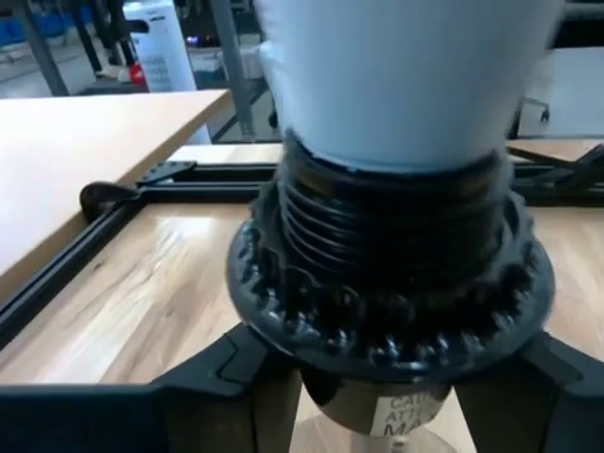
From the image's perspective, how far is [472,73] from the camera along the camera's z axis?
0.159 feet

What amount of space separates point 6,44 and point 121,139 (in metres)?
5.007

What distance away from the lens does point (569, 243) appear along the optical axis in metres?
0.372

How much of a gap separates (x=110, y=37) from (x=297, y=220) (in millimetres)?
3340

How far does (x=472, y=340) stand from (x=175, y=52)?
1582 millimetres

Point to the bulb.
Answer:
(403, 76)

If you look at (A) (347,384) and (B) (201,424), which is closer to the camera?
(B) (201,424)

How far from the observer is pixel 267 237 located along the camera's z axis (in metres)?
0.077

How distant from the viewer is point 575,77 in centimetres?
268.0

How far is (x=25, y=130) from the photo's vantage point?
2.818 ft

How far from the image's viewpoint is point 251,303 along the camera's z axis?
75mm

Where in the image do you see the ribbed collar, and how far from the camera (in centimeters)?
(390, 308), 6.3 centimeters

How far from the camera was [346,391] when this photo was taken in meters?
0.073

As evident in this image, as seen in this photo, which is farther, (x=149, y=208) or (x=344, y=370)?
(x=149, y=208)

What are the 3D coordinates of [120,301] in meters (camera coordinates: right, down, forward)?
(-0.167, 0.069, 0.391)

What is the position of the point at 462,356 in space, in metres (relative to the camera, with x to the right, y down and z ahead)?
(0.026, 0.021, 0.063)

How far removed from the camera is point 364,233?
63 millimetres

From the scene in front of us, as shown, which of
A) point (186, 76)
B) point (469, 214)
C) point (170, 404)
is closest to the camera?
point (170, 404)

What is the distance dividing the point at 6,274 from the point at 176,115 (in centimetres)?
47.4
